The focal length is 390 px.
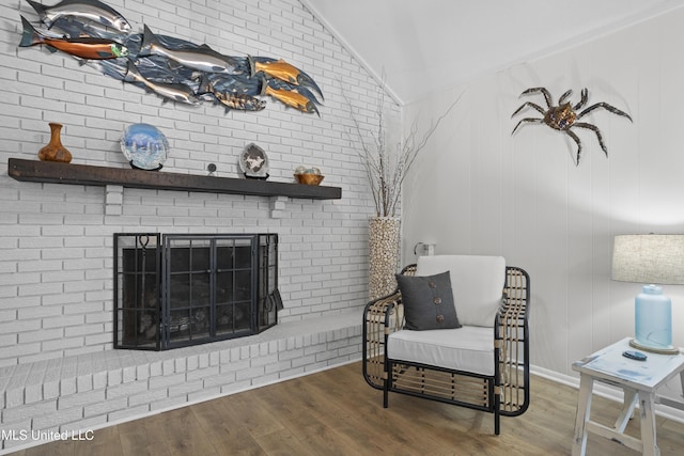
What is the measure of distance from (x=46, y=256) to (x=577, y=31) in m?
3.86

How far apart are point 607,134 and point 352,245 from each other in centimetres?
225

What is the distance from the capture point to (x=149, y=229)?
2803mm

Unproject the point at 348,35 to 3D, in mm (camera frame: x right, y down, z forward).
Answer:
(67, -1846, 3787)

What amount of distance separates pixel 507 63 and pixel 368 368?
107 inches

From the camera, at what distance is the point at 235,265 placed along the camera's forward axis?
304 centimetres

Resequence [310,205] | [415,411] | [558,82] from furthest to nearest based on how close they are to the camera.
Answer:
[310,205], [558,82], [415,411]

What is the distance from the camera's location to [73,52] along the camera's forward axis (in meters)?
2.55

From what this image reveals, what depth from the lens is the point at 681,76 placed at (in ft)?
7.77

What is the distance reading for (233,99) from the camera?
3.18 m

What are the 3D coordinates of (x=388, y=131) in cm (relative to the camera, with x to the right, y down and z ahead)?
(49, -102, 417)

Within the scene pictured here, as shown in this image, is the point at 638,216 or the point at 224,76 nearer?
the point at 638,216

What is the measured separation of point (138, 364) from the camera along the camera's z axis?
7.91 feet

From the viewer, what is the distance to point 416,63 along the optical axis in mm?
3693

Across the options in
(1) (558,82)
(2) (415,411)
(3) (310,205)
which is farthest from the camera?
(3) (310,205)

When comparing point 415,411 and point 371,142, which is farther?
point 371,142

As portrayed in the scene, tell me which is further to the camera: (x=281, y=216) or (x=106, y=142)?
(x=281, y=216)

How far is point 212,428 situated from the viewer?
2.25m

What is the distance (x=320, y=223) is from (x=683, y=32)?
2.84 meters

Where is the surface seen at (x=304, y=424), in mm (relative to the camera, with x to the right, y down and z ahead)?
(-221, 1145, 2297)

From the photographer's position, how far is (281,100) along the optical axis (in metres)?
3.45

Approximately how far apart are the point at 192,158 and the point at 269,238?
2.85 feet

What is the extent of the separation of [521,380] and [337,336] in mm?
1411
